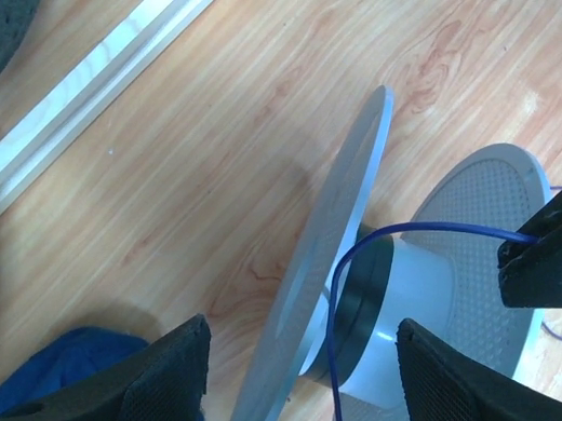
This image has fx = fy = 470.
To bring the tool in line with the grey-white perforated spool at (493, 191), nudge it right.
The approach depth from the fingertips to the grey-white perforated spool at (493, 191) is about 3 in.
